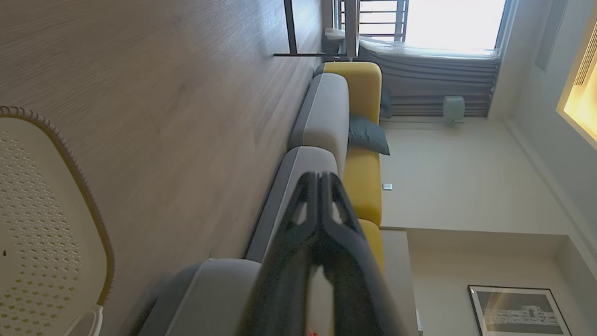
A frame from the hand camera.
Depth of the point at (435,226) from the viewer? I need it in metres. 2.636m
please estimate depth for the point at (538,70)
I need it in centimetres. 319.3cm
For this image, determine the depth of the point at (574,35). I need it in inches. 103.3in
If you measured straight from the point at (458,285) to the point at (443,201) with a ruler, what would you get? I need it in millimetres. 689mm
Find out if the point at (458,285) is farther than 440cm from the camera no
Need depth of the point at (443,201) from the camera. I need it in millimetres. 2853mm
